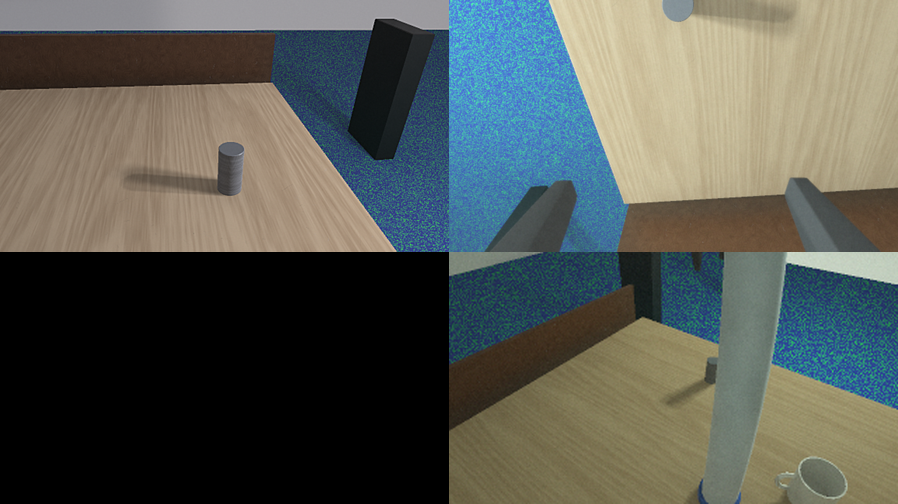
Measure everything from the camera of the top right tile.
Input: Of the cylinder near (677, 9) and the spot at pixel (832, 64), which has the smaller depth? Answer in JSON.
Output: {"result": "cylinder near (677, 9)"}
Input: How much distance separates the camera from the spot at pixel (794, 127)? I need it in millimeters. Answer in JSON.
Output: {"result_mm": 505}
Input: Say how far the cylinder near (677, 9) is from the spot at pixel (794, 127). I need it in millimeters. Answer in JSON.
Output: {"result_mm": 334}
